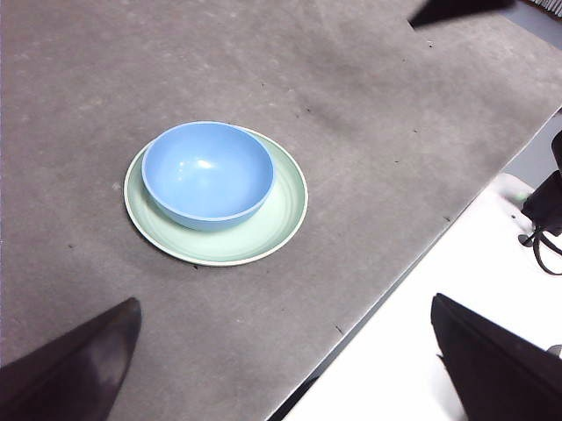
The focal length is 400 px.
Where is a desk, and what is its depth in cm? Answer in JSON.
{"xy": [395, 131], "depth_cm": 59.8}
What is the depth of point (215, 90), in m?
0.577
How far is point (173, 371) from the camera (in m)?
0.348
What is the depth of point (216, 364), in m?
0.358
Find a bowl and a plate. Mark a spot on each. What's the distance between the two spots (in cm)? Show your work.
Bowl: at (207, 174), depth ≈ 47.3 cm
Plate: at (281, 210), depth ≈ 46.0 cm
Offset in the image plane ≈ 9.8 cm
Depth offset = 47.3 - 46.0 = 1.3 cm
Total distance = √(offset in the image plane² + depth offset²) = √(9.8² + 1.3²) = 9.9 cm
